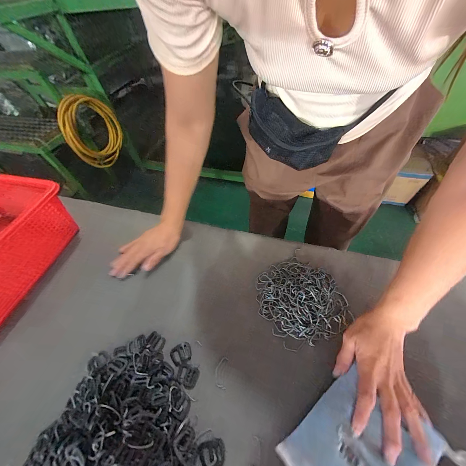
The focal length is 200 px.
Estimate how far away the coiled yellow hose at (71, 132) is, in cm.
120.5
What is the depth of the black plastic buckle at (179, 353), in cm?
32.1
